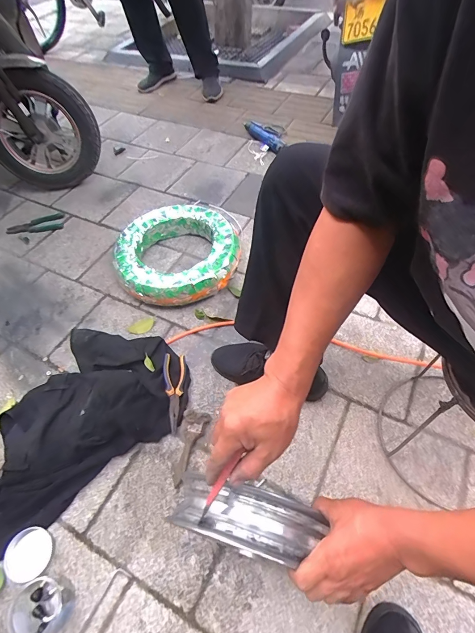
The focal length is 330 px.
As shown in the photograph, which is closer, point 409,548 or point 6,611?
point 409,548

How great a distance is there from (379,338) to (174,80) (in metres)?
1.789

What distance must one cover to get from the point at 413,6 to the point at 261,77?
1.981 metres

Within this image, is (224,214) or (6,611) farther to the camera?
(224,214)

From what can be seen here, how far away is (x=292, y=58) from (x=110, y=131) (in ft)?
3.943

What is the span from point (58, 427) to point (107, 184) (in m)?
0.954

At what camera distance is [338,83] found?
1228mm

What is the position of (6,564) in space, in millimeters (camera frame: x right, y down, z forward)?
(-423, 453, 609)

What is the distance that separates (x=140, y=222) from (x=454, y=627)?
45.49 inches

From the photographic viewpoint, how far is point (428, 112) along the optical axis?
0.236m

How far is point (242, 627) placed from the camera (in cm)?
56.0

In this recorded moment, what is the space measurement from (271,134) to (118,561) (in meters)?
1.557

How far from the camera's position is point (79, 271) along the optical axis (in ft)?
3.484

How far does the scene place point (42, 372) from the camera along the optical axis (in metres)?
0.853

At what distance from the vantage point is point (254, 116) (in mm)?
1589

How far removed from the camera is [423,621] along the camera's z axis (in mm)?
554

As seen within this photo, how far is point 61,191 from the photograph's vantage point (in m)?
1.241

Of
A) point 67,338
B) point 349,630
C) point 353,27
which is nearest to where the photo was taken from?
point 349,630

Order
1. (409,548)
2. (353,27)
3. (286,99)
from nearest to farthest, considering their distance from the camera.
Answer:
(409,548)
(353,27)
(286,99)

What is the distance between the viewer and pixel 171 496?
0.685 metres

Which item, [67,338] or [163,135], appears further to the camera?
[163,135]

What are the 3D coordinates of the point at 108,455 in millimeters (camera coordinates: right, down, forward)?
(-271, 293, 700)

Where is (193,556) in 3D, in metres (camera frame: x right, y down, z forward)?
(-0.082, 0.445, 0.618)
